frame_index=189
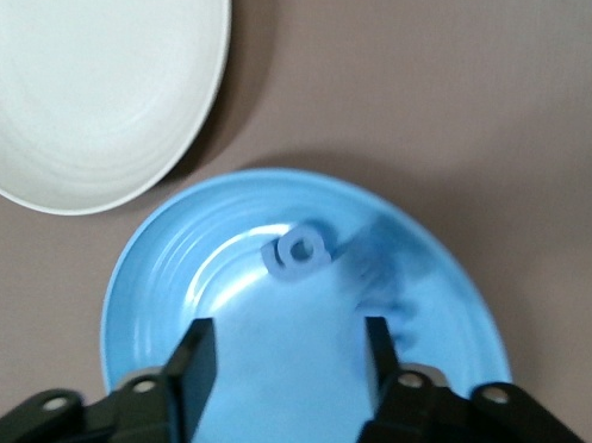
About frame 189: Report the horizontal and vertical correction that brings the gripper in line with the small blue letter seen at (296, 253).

Right: 0.1 cm and up: 1.4 cm

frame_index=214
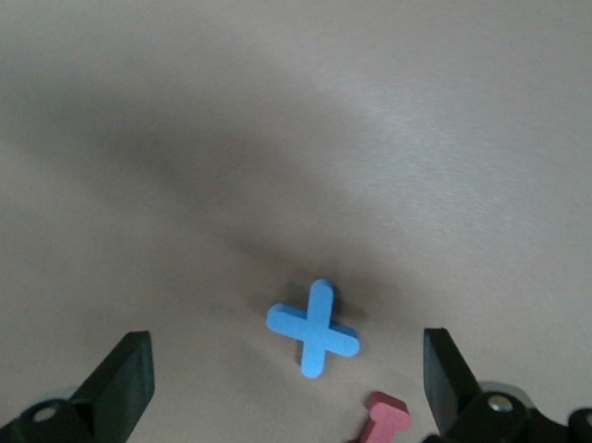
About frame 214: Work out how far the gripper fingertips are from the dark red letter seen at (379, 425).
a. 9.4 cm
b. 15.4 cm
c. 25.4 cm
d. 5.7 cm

d

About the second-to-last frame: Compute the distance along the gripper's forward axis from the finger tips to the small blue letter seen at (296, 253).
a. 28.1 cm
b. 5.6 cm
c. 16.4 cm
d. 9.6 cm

b

